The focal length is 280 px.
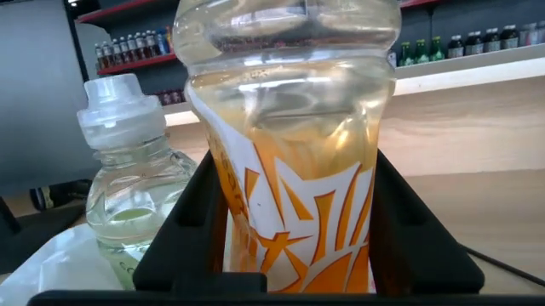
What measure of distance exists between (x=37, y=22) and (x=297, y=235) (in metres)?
0.538

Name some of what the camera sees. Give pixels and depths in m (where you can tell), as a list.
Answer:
- white shopping bag [47,268]: 0.164 m
- orange-labelled bottle [289,127]
- green-labelled bottle [128,187]: 0.136 m

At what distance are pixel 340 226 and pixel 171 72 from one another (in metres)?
2.218

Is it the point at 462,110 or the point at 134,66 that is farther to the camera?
the point at 134,66

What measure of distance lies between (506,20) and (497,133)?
169.0 centimetres

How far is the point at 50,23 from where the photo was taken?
16.36 inches

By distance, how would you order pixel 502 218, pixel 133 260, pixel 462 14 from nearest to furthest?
1. pixel 133 260
2. pixel 502 218
3. pixel 462 14

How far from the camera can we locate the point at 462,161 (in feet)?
1.428

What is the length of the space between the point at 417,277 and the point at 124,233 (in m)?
0.128

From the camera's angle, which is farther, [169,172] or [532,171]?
[532,171]

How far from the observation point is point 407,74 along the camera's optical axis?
330 millimetres

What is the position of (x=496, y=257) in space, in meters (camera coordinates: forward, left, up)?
(0.281, -0.229, -0.105)

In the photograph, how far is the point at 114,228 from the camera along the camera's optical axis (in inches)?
5.33

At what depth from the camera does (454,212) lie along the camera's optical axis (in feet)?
1.173

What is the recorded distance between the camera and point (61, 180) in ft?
1.479

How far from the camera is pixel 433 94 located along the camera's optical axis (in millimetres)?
412

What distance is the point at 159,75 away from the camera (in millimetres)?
2089

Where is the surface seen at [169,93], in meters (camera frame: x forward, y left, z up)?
(1.896, 0.702, 0.417)
